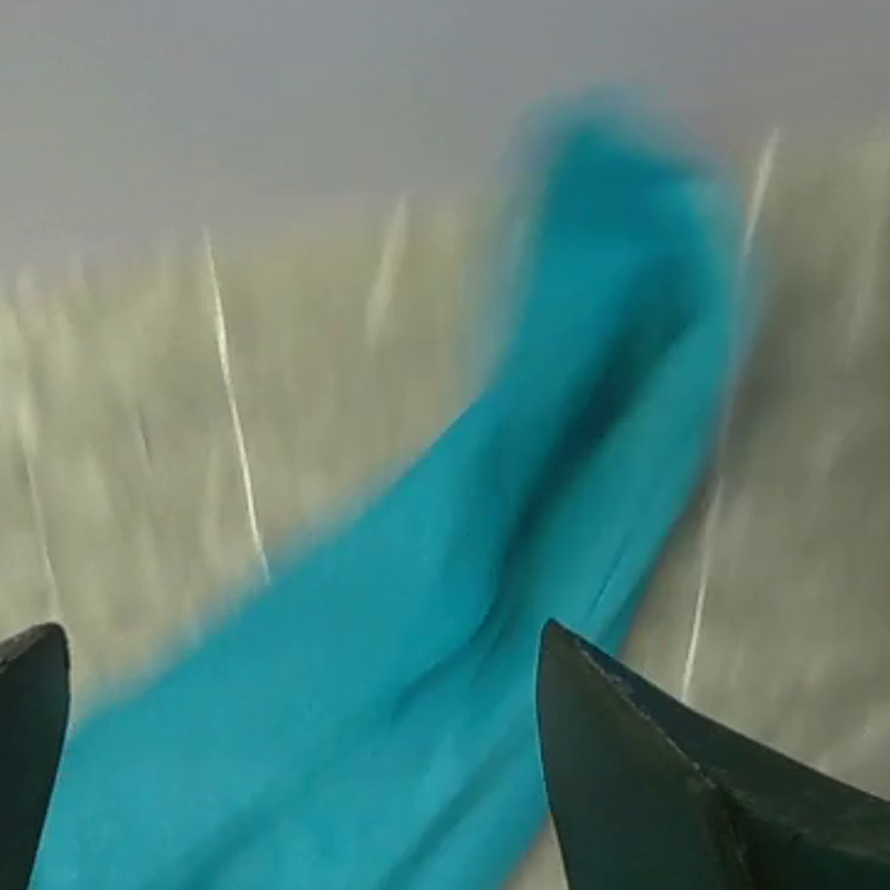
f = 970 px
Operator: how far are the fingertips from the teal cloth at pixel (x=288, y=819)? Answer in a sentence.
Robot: The Euclidean distance from the gripper fingertips to the teal cloth at pixel (x=288, y=819) is 21.5 centimetres.
